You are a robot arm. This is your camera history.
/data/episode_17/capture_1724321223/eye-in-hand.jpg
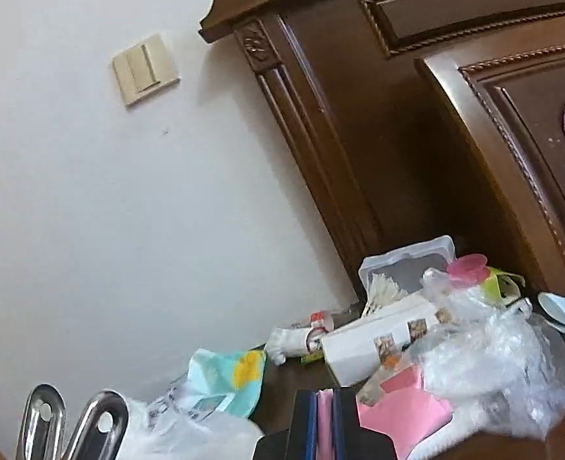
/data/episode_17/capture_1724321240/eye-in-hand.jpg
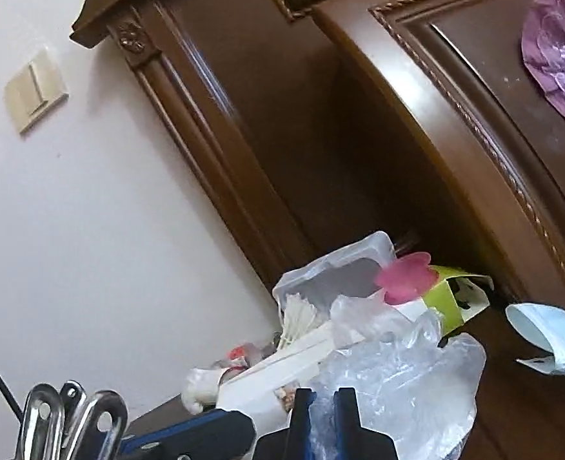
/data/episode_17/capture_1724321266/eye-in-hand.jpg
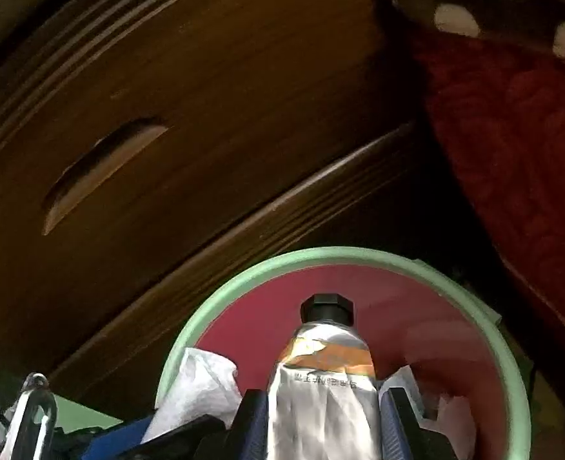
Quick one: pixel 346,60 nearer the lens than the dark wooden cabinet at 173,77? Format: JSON {"estimate": false}
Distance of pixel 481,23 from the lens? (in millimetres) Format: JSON {"estimate_mm": 155}
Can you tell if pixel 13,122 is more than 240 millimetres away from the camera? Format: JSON {"estimate": false}
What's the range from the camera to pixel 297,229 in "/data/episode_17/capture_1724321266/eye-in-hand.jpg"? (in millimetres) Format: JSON {"estimate_mm": 296}
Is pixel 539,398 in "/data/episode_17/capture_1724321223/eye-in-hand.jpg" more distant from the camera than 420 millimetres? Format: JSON {"estimate": false}
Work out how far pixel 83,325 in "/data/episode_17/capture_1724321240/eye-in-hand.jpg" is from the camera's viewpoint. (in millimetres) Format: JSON {"estimate_mm": 469}
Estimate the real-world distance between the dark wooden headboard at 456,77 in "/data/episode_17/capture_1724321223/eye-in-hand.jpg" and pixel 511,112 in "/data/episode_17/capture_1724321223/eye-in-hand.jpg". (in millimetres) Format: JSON {"estimate_mm": 71}
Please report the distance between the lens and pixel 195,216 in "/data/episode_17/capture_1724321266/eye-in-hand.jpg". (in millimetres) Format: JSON {"estimate_mm": 257}
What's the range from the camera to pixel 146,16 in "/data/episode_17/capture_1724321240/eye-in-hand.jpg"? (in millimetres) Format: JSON {"estimate_mm": 372}
